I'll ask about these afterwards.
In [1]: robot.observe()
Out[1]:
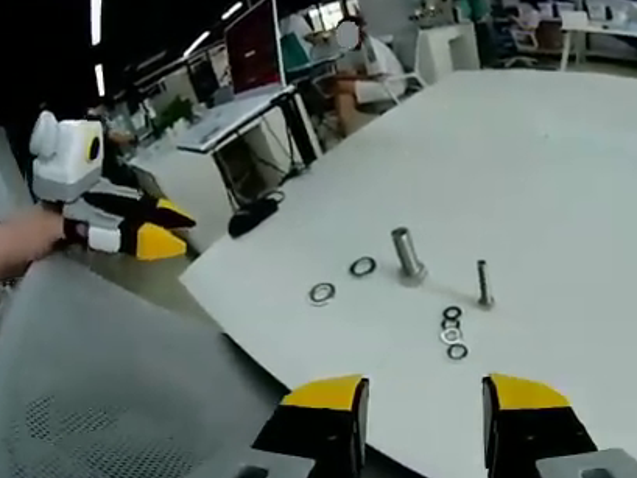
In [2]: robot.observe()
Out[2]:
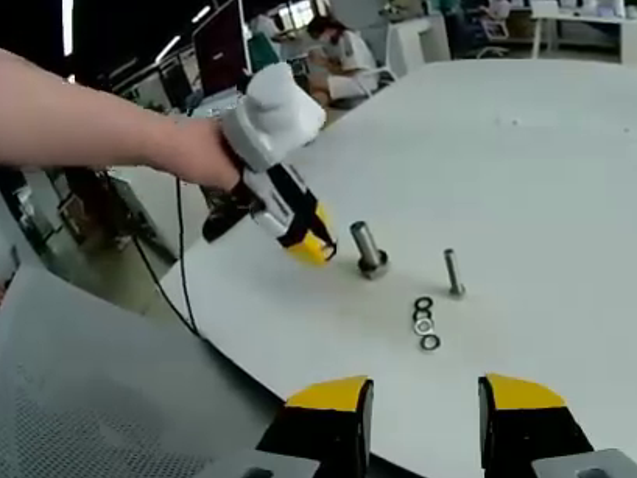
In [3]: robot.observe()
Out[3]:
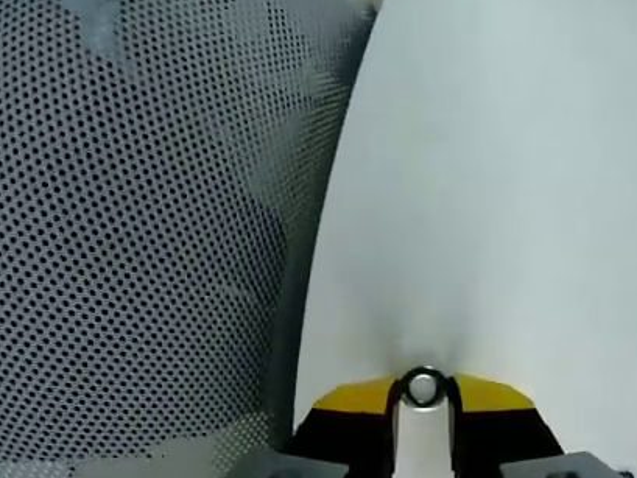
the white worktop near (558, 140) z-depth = 12.2 cm
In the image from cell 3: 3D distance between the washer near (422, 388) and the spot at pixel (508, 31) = 20.0 cm
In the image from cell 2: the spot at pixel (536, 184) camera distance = 37.2 cm
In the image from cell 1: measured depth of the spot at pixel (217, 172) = 232.0 cm
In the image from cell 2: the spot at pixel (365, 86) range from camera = 232.2 cm
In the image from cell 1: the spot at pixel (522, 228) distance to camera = 34.7 cm
